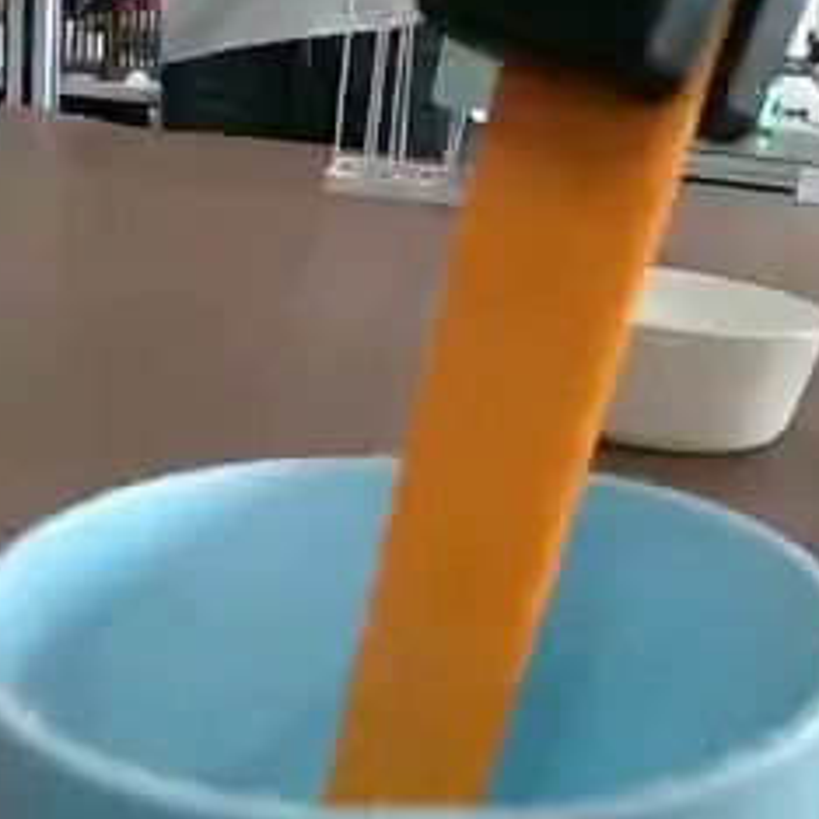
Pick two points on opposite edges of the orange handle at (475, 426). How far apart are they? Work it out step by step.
Real span ≈ 1.5 cm
Edges: (411, 407), (592, 462)
Apparent span = √((592 - 411)² + (462 - 407)²) = 189 px
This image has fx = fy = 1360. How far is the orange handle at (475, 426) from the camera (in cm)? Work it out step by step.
Depth = focal length × real span / apparent span = 1360 × 1.5 / 189 = 10.8 cm
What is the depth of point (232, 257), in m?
0.723
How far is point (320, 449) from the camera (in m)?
0.428
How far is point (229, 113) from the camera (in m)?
1.486
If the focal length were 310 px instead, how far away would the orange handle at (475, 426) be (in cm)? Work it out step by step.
Depth = focal length × real span / apparent span = 310 × 1.5 / 189 = 2.5 cm
